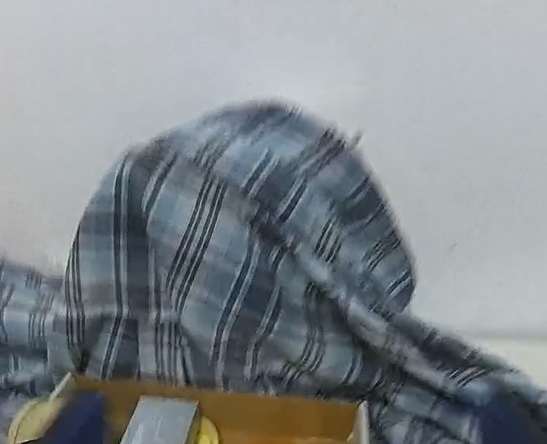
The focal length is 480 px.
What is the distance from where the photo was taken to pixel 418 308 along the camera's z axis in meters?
0.466

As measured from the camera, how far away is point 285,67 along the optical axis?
409 mm

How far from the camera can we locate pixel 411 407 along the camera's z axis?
1.040ft

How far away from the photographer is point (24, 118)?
48.0cm

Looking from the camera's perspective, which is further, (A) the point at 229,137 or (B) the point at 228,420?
(B) the point at 228,420

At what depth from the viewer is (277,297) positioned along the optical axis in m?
0.311

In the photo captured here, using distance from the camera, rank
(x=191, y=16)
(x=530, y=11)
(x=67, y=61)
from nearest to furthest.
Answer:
1. (x=530, y=11)
2. (x=191, y=16)
3. (x=67, y=61)

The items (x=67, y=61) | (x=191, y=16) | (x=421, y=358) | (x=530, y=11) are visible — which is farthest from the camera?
(x=67, y=61)

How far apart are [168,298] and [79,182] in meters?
0.224

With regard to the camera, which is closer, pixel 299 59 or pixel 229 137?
pixel 229 137

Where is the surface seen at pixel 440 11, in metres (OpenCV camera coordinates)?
(0.137, -0.179, 0.361)

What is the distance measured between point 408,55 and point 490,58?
7.1 cm

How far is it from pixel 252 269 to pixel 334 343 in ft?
0.270

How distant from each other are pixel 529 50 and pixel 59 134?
46.7 cm

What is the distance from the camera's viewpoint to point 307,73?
0.407 m

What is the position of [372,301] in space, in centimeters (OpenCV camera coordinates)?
(6.5, 5.2, 31.1)

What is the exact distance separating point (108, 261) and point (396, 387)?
22.4 cm

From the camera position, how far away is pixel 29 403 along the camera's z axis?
1.151 feet

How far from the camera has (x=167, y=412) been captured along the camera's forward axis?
32.9cm

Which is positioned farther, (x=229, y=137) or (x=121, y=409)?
(x=121, y=409)

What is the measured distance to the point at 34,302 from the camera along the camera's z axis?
1.384 feet

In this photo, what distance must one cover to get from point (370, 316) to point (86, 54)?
36.8 cm

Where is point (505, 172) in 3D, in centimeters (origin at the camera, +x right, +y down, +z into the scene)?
(20.8, -4.7, 39.8)
